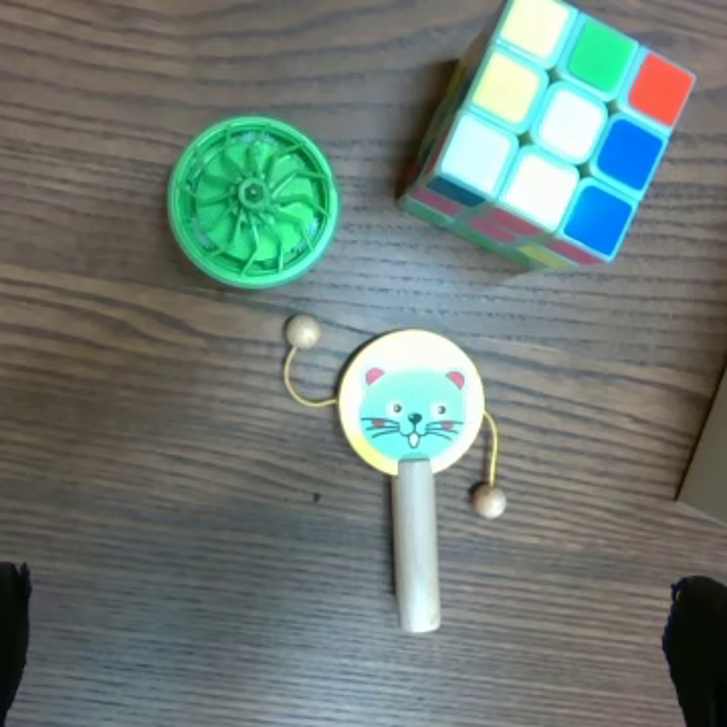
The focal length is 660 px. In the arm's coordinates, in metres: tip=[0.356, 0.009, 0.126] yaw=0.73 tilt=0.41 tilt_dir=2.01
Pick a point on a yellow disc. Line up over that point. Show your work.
Yellow disc: pixel (410, 396)
Spot straight below the gripper: (302, 436)
Error right in the image ≈ 0.036 m
Error up in the image ≈ 0.015 m
Image right, in the arm's axes = (cos(yaw), sin(yaw)) = (cos(0.73), sin(0.73)) = (0.745, 0.667)
Image up, in the arm's axes = (-sin(yaw), cos(yaw)) = (-0.667, 0.745)
Move = error right × image right + error up × image up = 0.036 × (0.745, 0.667) + 0.015 × (-0.667, 0.745) = (0.017, 0.035) m
New position = tip + move = (0.356, 0.009) + (0.017, 0.035) = (0.373, 0.044) m
Length of the move = √(0.017² + 0.035²) = 0.039 m
Lined up already (within 0.02 m)? 0.039 ≥ 0.02, so no
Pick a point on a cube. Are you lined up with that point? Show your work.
Cube: pixel (544, 142)
Spot straight below the gripper: (302, 436)
Error right in the image ≈ 0.060 m
Error up in the image ≈ 0.088 m
Image right, in the arm's axes = (cos(yaw), sin(yaw)) = (cos(0.73), sin(0.73)) = (0.745, 0.667)
Image up, in the arm's axes = (-sin(yaw), cos(yaw)) = (-0.667, 0.745)
Move = error right × image right + error up × image up = 0.060 × (0.745, 0.667) + 0.088 × (-0.667, 0.745) = (-0.014, 0.106) m
New position = tip + move = (0.356, 0.009) + (-0.014, 0.106) = (0.342, 0.115) m
Length of the move = √((-0.014)² + 0.106²) = 0.107 m
Lined up (within 0.02 m)? 0.107 ≥ 0.02, so no
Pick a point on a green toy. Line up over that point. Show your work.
Green toy: pixel (253, 182)
Spot straight below the gripper: (302, 436)
Error right in the image ≈ -0.017 m
Error up in the image ≈ 0.081 m
Image right, in the arm's axes = (cos(yaw), sin(yaw)) = (cos(0.73), sin(0.73)) = (0.745, 0.667)
Image up, in the arm's axes = (-sin(yaw), cos(yaw)) = (-0.667, 0.745)
Move = error right × image right + error up × image up = -0.017 × (0.745, 0.667) + 0.081 × (-0.667, 0.745) = (-0.067, 0.049) m
New position = tip + move = (0.356, 0.009) + (-0.067, 0.049) = (0.289, 0.058) m
Length of the move = √((-0.067)² + 0.049²) = 0.083 m
Lined up already (within 0.02 m)? 0.083 ≥ 0.02, so no
